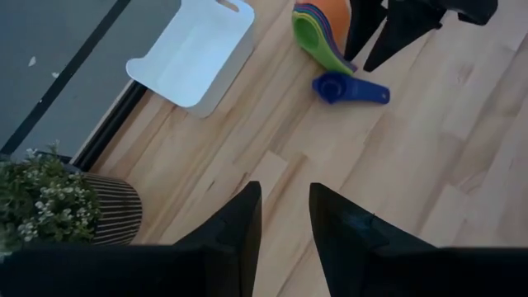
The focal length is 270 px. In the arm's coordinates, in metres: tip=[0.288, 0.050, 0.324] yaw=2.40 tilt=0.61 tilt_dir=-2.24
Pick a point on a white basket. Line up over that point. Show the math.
White basket: pixel (191, 64)
Going straight down, the gripper lands at: (283, 215)
Offset right in the image ≈ -0.165 m
Offset up in the image ≈ 0.271 m
Image right, in the arm's axes = (cos(yaw), sin(yaw)) = (cos(2.40), sin(2.40)) = (-0.737, 0.675)
Image up, in the arm's axes = (-sin(yaw), cos(yaw)) = (-0.675, -0.737)
Move = offset right · image right + offset up · image up = -0.165 · (-0.737, 0.675) + 0.271 · (-0.675, -0.737) = (-0.061, -0.311) m
New position = tip + move = (0.288, 0.050) + (-0.061, -0.311) = (0.227, -0.261) m
Distance to move = √((-0.061)² + (-0.311)²) = 0.317 m
Lined up before the move (within 0.02 m)? 0.317 ≥ 0.02, so no
